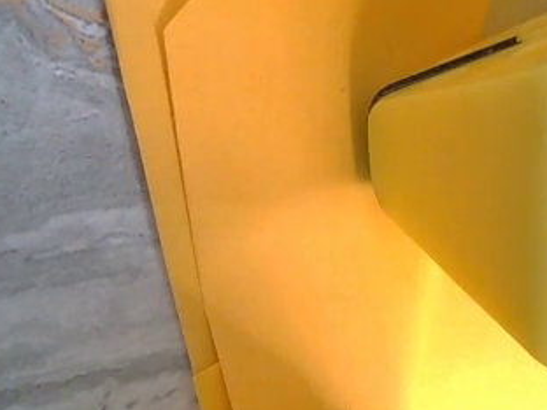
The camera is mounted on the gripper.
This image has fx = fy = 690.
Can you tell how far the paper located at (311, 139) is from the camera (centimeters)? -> 9.3 cm.
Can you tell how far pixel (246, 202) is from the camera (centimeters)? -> 8.9 cm.
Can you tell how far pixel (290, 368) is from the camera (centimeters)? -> 8.9 cm.
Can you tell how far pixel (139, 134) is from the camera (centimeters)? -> 8.5 cm.
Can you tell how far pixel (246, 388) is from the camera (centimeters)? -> 9.2 cm.
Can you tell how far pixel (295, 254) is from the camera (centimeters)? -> 8.8 cm.
